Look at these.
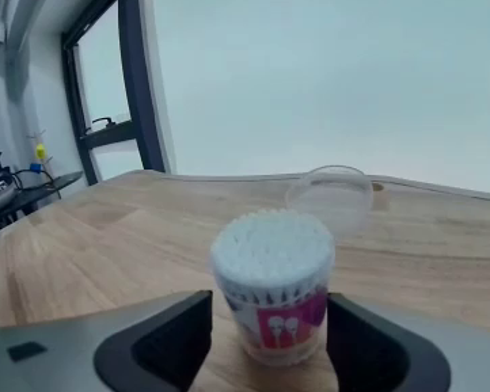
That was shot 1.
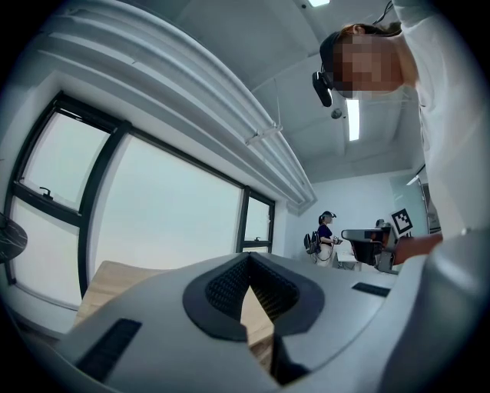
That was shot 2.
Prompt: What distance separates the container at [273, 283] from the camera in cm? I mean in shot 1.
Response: 6.5 cm

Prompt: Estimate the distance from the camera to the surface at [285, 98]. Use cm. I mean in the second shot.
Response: 171.5 cm

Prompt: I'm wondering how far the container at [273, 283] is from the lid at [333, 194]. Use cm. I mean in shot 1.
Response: 26.4 cm

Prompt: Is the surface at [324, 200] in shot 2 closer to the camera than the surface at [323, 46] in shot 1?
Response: no

